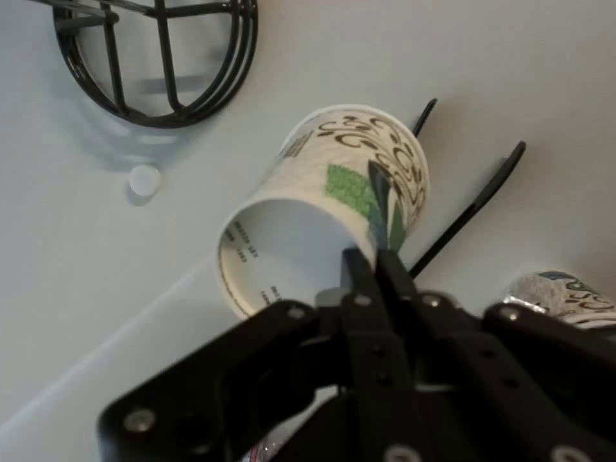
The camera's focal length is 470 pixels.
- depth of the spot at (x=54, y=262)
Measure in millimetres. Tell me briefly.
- 463 millimetres or so.
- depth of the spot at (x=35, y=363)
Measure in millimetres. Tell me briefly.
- 503 millimetres or so.
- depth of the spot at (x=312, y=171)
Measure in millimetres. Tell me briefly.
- 188 millimetres or so.
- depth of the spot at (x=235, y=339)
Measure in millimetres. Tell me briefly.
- 108 millimetres or so.
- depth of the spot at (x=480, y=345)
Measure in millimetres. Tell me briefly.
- 103 millimetres or so.
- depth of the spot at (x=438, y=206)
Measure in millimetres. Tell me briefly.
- 376 millimetres or so.
